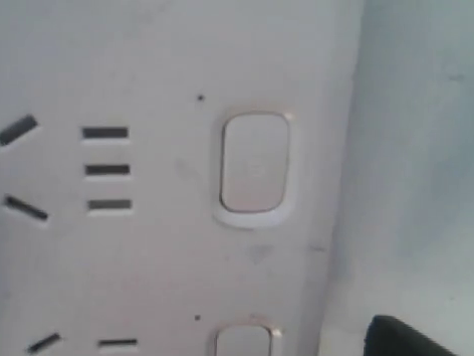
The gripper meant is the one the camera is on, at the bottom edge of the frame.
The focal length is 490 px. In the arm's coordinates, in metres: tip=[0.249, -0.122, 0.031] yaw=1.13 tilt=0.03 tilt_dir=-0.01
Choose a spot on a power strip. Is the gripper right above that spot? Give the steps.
Power strip: pixel (150, 252)
Going straight down, the gripper lands at: (175, 350)
Error right in the image ≈ -0.006 m
Error up in the image ≈ 0.036 m
Image right, in the arm's axes = (cos(yaw), sin(yaw)) = (cos(1.13), sin(1.13)) = (0.427, 0.904)
Image up, in the arm's axes = (-sin(yaw), cos(yaw)) = (-0.904, 0.427)
Move = error right · image right + error up · image up = -0.006 · (0.427, 0.904) + 0.036 · (-0.904, 0.427) = (-0.035, 0.010) m
Goal = tip + move = (0.249, -0.122) + (-0.035, 0.010) = (0.214, -0.112) m
Length of the move = √((-0.035)² + 0.010²) = 0.036 m
Lined up (within 0.02 m)? 0.036 ≥ 0.02, so no
